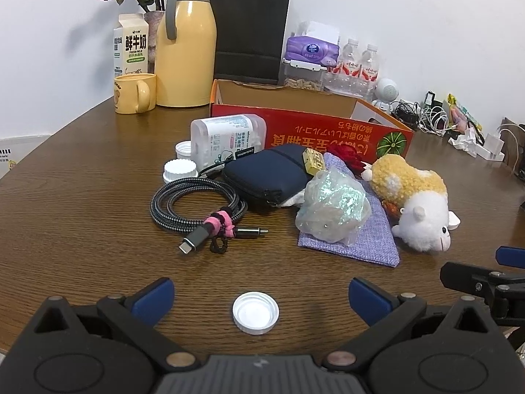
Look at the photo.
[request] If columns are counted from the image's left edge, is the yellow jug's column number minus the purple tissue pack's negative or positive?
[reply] negative
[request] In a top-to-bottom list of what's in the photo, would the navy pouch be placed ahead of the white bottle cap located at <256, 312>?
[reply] yes
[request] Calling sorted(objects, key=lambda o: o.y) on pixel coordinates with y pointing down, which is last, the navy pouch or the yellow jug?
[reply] the navy pouch
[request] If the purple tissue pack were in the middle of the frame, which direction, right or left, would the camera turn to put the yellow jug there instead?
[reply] left
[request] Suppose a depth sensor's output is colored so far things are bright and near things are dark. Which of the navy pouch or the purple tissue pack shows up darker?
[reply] the navy pouch
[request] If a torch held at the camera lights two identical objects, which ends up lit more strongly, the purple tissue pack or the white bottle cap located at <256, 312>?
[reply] the white bottle cap
